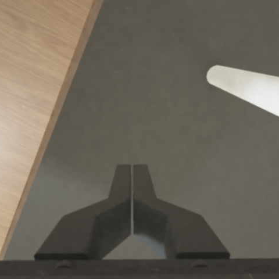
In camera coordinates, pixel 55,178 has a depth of one thousand two hundred thirty-four millimetres.
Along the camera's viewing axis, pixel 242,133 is one thousand ninety-seven millimetres out.
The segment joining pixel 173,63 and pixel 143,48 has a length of one hundred sixty-three millimetres.
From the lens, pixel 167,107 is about one thousand thirty-six millimetres away.
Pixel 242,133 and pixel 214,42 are five hundred twelve millimetres apart.
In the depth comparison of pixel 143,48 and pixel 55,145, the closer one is pixel 143,48.
